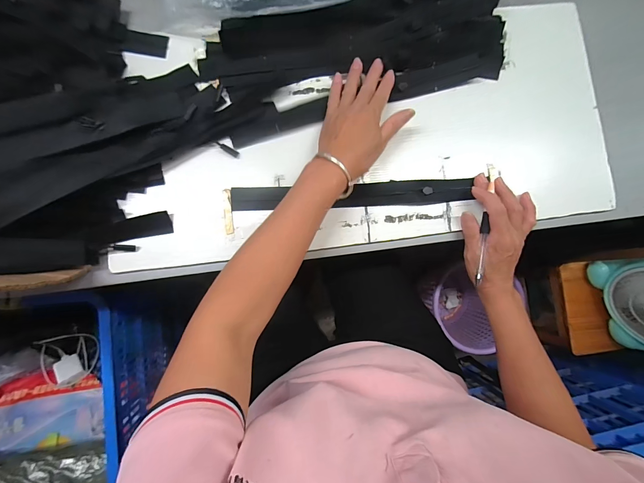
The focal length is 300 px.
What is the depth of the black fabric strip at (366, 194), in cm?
40.8
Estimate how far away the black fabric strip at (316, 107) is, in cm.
41.2
